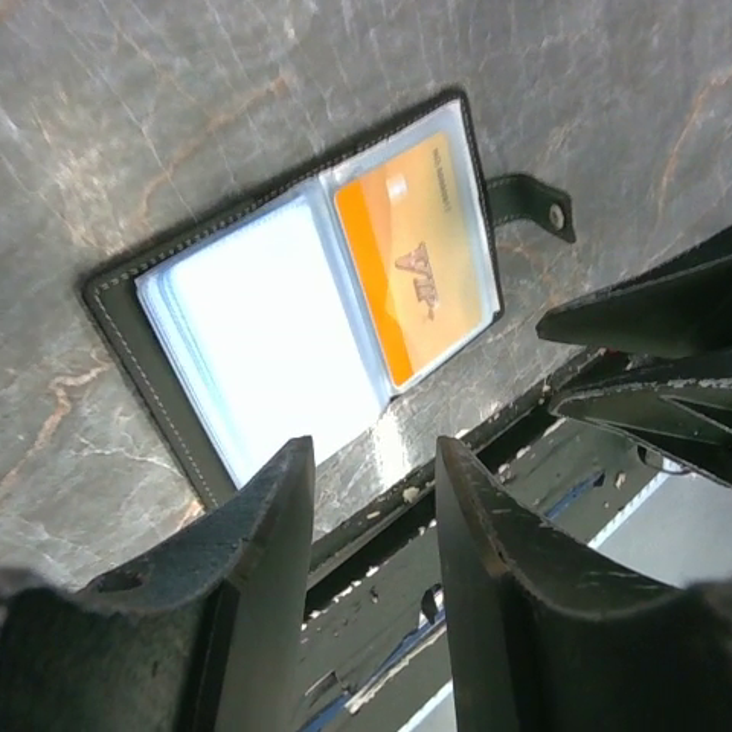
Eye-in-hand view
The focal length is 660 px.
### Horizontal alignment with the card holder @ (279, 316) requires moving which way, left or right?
Left

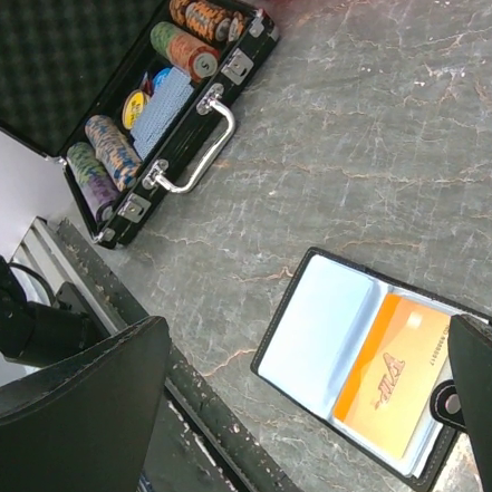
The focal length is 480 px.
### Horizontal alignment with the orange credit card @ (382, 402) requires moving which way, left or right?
Right

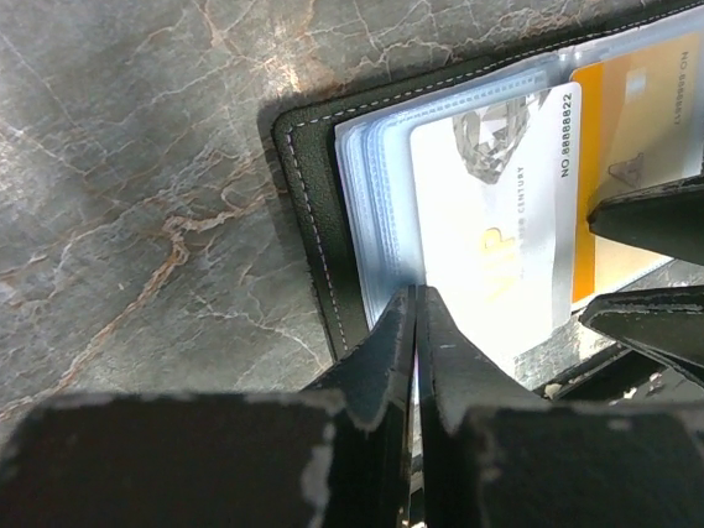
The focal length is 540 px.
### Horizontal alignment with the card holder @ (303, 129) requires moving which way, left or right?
Left

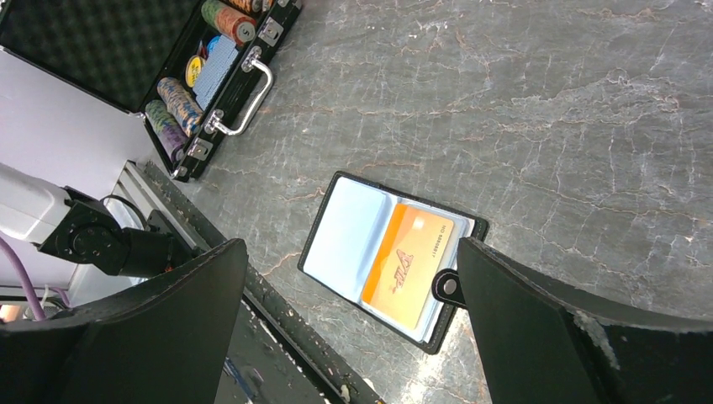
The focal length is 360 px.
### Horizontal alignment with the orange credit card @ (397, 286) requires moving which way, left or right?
Right

